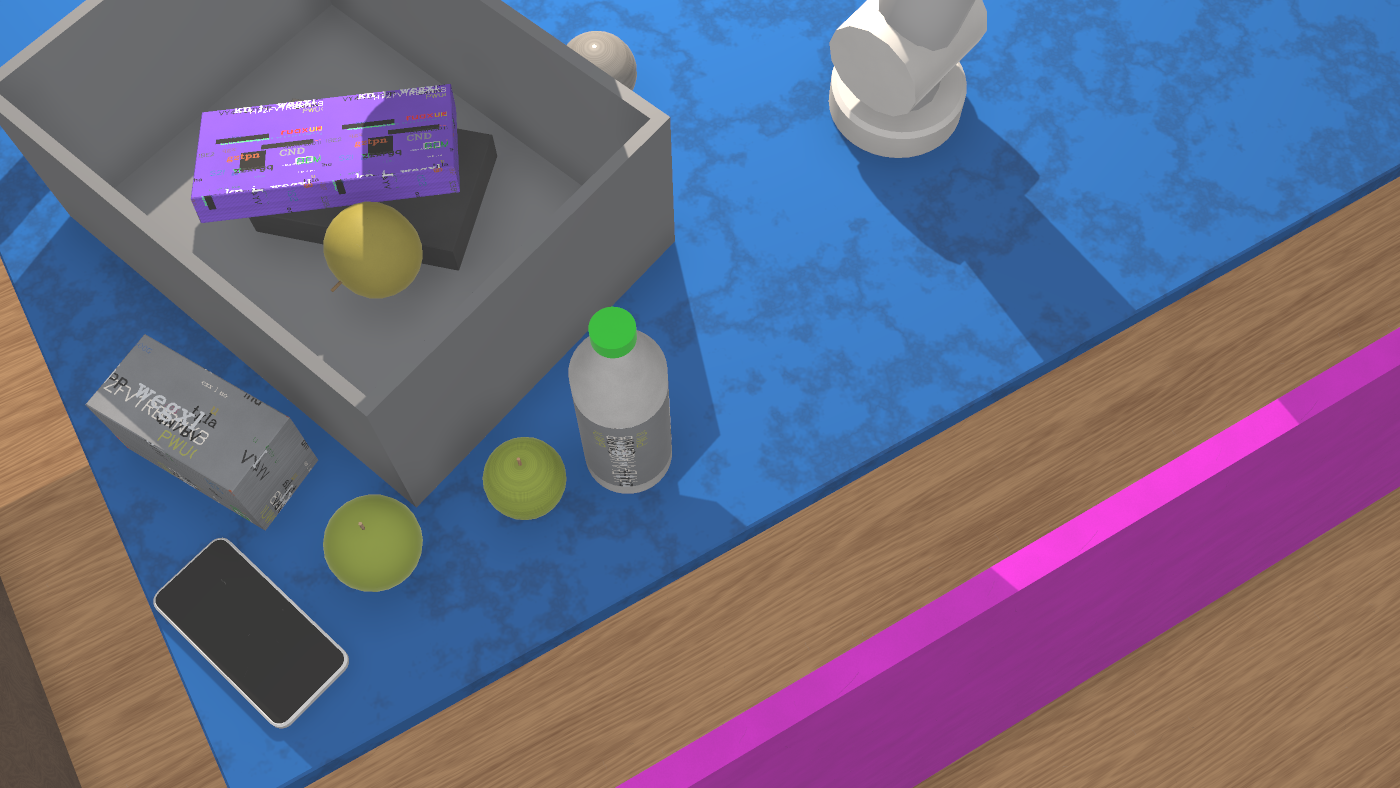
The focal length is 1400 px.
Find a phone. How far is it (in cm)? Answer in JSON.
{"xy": [251, 632], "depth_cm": 100.2}
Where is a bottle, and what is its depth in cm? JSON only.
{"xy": [622, 403], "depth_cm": 91.5}
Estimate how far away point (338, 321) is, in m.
1.112
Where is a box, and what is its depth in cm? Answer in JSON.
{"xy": [204, 431], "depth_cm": 98.6}
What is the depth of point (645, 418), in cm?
93.9
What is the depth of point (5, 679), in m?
1.656
